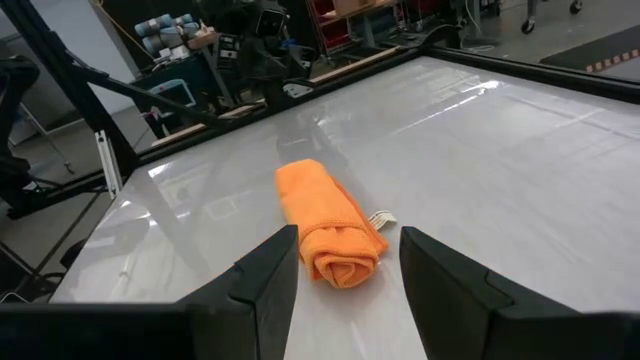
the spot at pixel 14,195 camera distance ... 2.3 ft
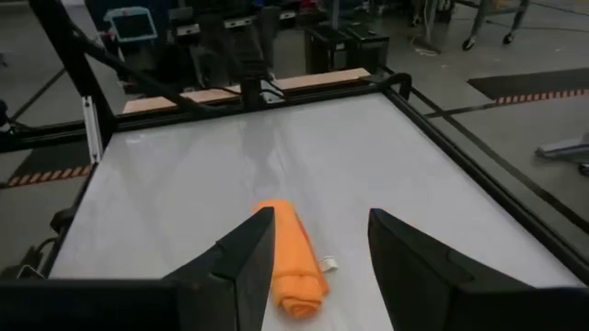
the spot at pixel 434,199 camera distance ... 1.7 ft
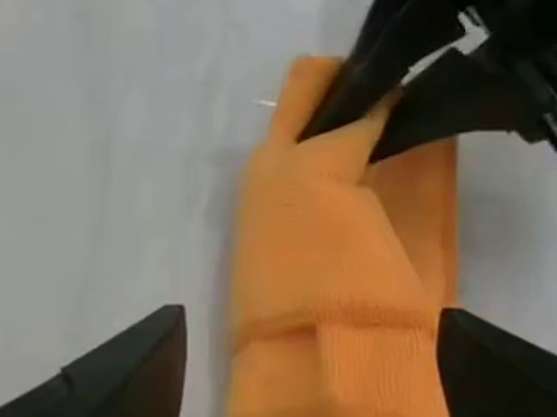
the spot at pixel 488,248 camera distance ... 0.8 ft
